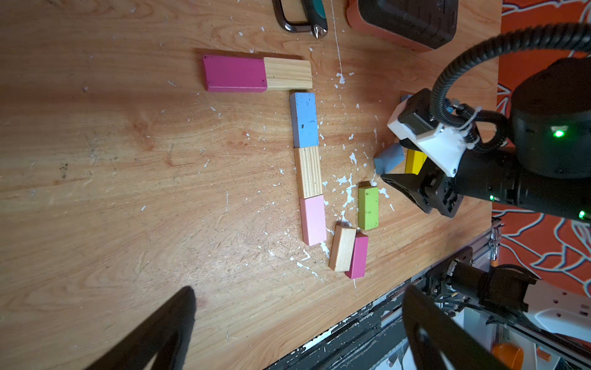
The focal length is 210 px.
How far off is point (285, 111) from point (142, 270)?
[A] 9.6 centimetres
[B] 14.3 centimetres
[C] 21.3 centimetres
C

Could you check if point (412, 215) is closer to the camera than 30 centimetres?
[A] No
[B] Yes
A

Depth to point (264, 180), please.
[A] 24.6 centimetres
[B] 13.1 centimetres
A

